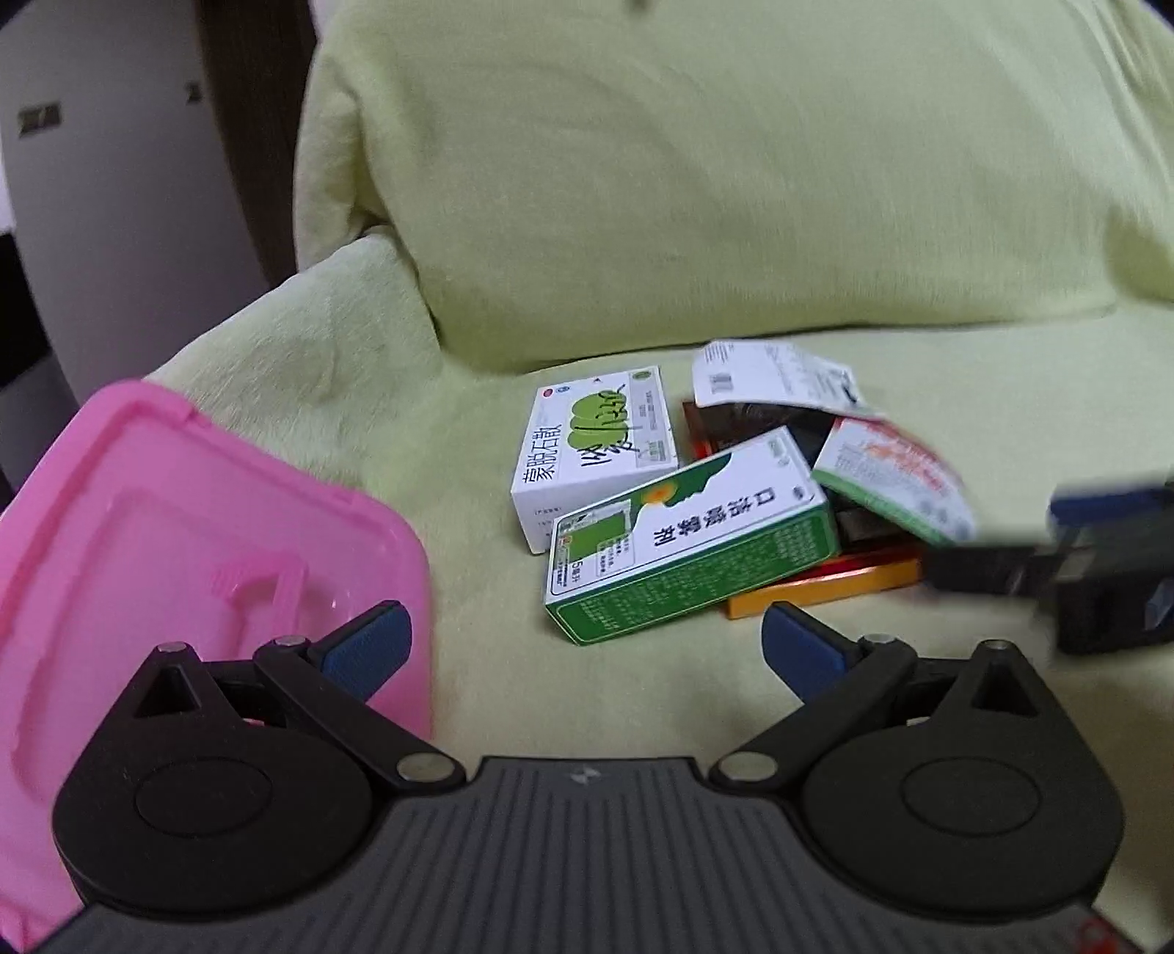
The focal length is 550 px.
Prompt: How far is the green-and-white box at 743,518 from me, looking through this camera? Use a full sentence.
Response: From the look of it, the green-and-white box at 743,518 is 19.1 cm from the camera.

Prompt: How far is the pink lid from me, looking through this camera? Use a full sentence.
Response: From the look of it, the pink lid is 15.4 cm from the camera.

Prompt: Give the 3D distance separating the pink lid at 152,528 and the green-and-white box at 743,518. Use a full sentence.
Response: The segment joining the pink lid at 152,528 and the green-and-white box at 743,518 has a length of 21.8 cm.

